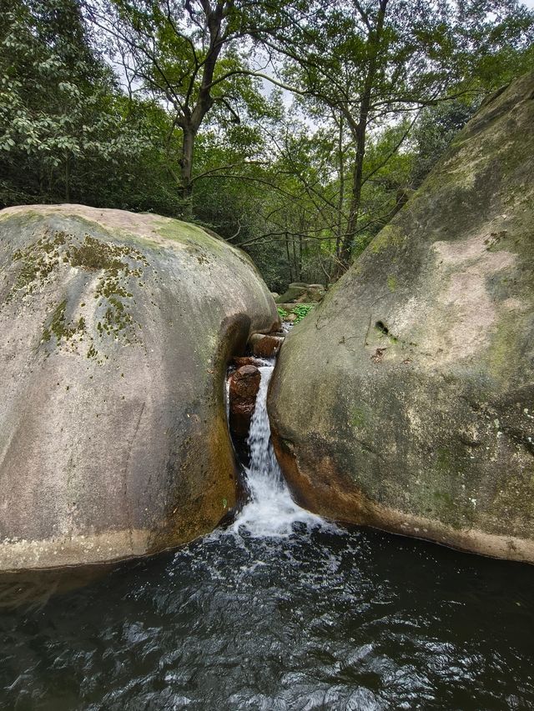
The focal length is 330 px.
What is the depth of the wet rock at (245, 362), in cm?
440.2
